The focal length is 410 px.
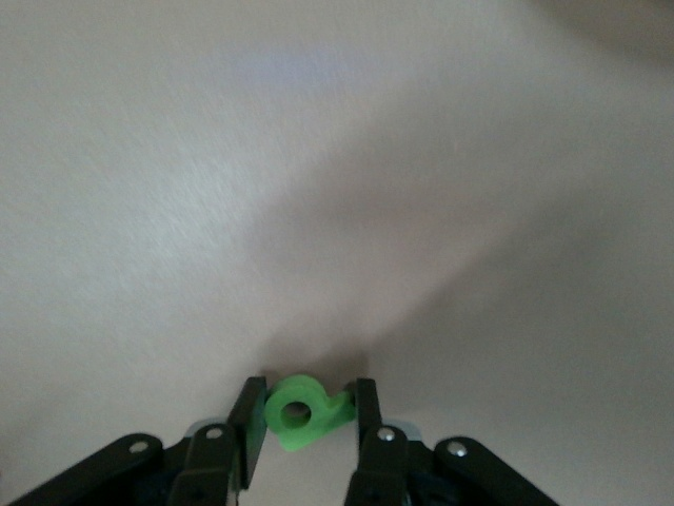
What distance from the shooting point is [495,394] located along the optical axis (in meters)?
0.162

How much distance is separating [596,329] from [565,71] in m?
0.097

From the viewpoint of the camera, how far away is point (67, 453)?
171 millimetres

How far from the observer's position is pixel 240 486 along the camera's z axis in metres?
0.125

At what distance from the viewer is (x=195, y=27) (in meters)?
0.145

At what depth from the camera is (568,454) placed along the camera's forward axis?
0.165 m

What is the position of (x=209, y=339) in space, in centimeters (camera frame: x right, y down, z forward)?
(-5.2, 3.4, 16.2)

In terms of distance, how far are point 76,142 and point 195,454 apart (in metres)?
0.121

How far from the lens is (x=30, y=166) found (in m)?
0.153

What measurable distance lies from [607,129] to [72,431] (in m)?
0.242

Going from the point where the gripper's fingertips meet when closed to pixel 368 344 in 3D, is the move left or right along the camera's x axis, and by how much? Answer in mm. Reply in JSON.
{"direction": "right", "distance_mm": 22}

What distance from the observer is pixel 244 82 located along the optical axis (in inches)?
5.78

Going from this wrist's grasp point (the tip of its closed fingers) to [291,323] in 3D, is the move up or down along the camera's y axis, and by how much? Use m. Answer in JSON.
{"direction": "up", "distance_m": 0.033}

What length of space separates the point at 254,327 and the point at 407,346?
0.060m

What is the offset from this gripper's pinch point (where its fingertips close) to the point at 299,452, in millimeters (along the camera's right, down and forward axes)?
(-6, 22, 4)

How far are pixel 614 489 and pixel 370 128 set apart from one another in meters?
0.177

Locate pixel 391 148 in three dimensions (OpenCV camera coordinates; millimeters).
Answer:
(19, -39, 149)

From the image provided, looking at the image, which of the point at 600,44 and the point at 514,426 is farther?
the point at 514,426

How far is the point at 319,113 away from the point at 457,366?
11.0 centimetres

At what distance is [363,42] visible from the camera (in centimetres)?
14.4

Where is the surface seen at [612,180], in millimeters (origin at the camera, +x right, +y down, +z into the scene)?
(100, -27, 148)

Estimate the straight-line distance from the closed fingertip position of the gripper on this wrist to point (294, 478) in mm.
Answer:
36

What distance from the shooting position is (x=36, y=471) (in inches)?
6.80
